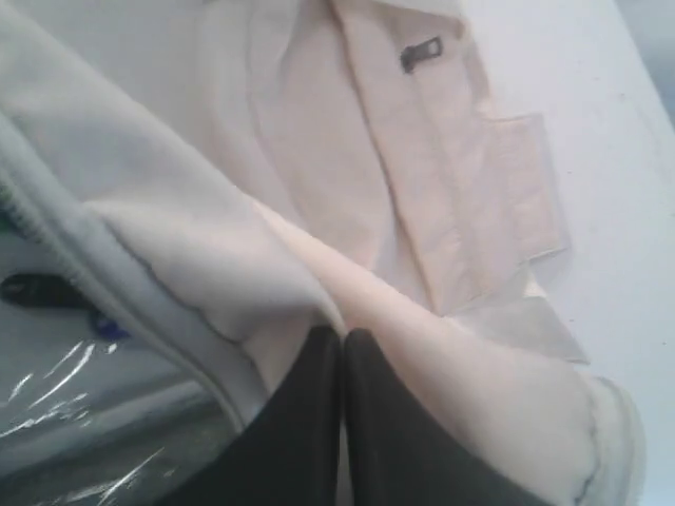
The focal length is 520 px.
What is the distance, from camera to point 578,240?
0.416m

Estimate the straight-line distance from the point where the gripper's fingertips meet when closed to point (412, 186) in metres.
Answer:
0.221

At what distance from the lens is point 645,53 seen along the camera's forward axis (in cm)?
46.8

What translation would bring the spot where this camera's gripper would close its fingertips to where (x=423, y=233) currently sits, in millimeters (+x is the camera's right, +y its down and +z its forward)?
(53, -32, 207)

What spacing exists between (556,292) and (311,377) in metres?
0.357

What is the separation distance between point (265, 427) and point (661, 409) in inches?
17.93

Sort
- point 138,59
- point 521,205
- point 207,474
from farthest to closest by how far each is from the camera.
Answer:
point 521,205
point 138,59
point 207,474

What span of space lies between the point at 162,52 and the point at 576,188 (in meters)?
0.325

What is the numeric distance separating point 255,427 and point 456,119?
0.299 metres

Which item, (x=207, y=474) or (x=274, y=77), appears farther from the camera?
(x=274, y=77)

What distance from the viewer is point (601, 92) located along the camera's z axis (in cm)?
44.3

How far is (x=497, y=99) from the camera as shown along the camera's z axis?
404 mm

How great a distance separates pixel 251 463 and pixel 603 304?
1.365 feet

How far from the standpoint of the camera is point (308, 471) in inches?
2.61

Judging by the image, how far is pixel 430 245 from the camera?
0.329 m

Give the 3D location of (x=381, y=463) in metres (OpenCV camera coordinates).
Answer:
(0.006, 0.030, 0.068)

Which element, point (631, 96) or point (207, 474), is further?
point (631, 96)

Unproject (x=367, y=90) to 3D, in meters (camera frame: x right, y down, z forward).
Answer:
(0.019, -0.086, 0.318)

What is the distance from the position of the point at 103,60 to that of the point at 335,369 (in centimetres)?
23.4

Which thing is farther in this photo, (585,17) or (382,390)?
(585,17)

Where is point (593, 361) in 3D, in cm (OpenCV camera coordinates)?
(20.0, 10.2, 40.8)

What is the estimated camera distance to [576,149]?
16.79 inches

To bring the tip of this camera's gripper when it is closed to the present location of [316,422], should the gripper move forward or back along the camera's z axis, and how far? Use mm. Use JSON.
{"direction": "back", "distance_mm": 40}

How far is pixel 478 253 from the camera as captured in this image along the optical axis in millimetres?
344

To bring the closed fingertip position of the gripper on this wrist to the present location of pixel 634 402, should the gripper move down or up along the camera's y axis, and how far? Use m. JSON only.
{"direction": "down", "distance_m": 0.101}

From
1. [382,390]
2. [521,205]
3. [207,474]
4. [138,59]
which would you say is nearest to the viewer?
[207,474]

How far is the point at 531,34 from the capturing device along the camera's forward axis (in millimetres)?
425
